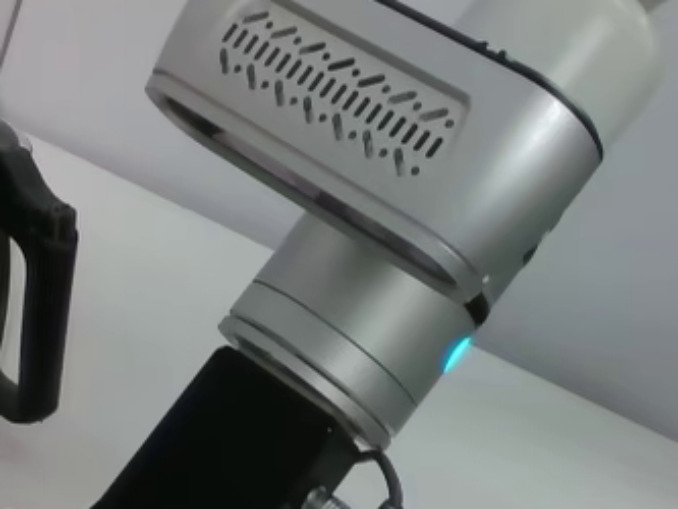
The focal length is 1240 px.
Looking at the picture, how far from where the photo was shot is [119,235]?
0.811 metres

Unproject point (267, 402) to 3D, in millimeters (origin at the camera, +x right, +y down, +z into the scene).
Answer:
(-18, 37, 307)

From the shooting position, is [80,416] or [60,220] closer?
[60,220]

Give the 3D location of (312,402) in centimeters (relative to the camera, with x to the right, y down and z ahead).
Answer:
(-0.7, 3.7, 30.5)

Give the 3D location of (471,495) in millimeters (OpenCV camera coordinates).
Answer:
(72, 132, 671)

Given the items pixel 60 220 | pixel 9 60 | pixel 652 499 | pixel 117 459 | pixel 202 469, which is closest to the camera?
pixel 202 469

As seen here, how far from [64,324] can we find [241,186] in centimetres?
43.1

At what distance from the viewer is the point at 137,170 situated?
932mm

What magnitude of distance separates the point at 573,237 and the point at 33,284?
0.503m

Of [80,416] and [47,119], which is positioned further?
[47,119]

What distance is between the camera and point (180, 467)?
0.305 m

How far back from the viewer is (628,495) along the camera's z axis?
770 mm

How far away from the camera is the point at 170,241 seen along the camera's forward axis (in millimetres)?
838

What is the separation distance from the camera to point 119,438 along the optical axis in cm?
57.0

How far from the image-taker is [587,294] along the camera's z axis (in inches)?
35.86

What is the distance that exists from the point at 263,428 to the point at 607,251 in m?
0.633

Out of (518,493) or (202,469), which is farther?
(518,493)

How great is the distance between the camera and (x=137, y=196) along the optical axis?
0.898 m

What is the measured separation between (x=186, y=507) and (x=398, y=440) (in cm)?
40.3

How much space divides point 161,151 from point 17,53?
125 mm

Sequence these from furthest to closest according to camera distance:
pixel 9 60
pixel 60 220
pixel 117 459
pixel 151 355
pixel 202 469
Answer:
pixel 9 60, pixel 151 355, pixel 117 459, pixel 60 220, pixel 202 469

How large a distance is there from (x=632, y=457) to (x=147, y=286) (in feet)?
1.132

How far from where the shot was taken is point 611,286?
35.72 inches
